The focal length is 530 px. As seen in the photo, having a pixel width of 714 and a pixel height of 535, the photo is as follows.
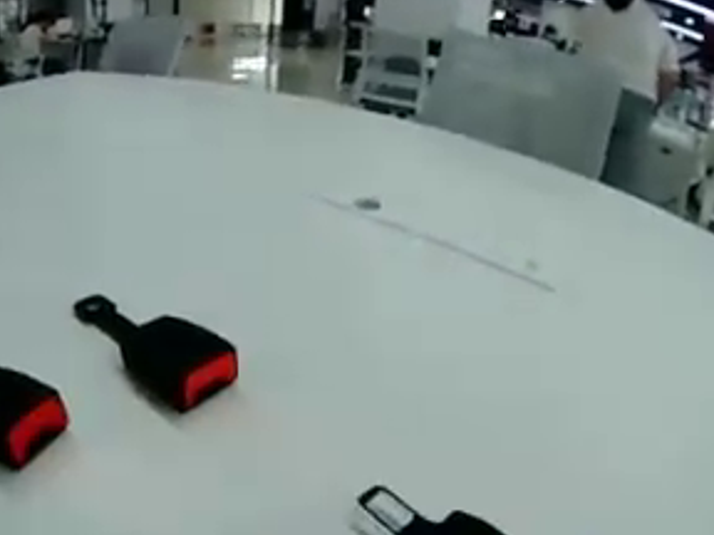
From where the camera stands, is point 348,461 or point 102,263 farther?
point 102,263

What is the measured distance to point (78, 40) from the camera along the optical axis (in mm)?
4650

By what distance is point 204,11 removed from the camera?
588.3 cm

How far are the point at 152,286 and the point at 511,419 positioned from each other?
30.7cm

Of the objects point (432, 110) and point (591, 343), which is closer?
point (591, 343)

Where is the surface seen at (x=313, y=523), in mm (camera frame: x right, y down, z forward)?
(-18, 131, 244)

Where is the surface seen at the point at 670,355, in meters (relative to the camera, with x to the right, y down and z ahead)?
(0.323, 0.076, 0.455)

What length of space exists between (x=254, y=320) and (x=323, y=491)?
16.9cm

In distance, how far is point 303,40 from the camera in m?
6.03

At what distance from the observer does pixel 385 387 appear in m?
0.35

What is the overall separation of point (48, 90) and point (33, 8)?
5.59m

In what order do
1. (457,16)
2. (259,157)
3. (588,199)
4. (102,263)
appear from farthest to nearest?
(457,16)
(588,199)
(259,157)
(102,263)

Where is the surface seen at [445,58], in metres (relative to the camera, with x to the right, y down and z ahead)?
(0.237, -0.523, 1.227)

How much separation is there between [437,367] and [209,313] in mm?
181

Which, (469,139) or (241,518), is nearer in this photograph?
(241,518)

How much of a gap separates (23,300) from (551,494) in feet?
1.40

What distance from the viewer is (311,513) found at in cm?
24.9

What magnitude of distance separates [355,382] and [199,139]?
647 mm

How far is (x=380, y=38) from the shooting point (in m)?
3.13

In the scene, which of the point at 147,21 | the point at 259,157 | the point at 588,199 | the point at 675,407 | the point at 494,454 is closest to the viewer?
the point at 494,454

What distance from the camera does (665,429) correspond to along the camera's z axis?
0.35 meters

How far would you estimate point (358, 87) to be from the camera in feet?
10.39

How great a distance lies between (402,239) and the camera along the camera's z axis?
578 mm
